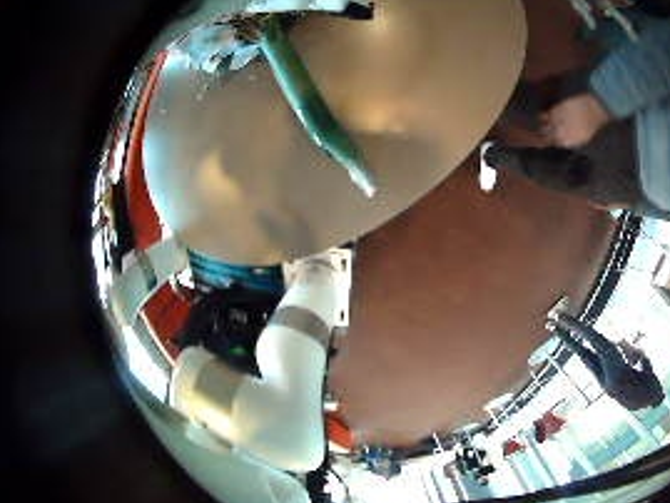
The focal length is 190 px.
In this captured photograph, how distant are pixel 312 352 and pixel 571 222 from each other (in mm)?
1928

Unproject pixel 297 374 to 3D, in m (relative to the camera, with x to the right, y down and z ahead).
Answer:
(-0.054, 0.134, 0.202)

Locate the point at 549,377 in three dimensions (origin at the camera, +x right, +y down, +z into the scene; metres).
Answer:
(2.630, 2.034, 1.137)

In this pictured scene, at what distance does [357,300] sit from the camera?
4.133 ft

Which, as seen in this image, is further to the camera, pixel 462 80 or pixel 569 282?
pixel 569 282

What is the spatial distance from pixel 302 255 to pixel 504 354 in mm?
2329

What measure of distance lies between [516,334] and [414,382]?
1.182m

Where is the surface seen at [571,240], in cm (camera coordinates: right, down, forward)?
(191.4, -4.0, 68.8)

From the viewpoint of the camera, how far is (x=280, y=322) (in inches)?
10.30

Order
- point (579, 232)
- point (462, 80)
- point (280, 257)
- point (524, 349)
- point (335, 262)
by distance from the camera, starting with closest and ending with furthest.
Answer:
point (462, 80)
point (280, 257)
point (335, 262)
point (579, 232)
point (524, 349)

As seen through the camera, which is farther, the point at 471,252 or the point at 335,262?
the point at 471,252

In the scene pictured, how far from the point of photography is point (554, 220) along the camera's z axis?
0.700 m

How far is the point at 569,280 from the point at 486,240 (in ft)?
4.265

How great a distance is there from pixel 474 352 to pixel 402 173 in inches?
76.42

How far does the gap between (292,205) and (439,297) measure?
1210mm

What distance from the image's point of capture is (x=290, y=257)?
1.020 feet

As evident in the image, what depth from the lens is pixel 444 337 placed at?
1281 millimetres

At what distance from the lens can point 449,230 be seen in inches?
37.19

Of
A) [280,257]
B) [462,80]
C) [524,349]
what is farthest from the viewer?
[524,349]

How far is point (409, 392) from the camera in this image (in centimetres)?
171.3

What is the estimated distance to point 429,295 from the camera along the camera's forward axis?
3.747ft

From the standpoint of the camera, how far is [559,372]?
3.293ft

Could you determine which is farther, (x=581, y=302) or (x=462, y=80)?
(x=581, y=302)
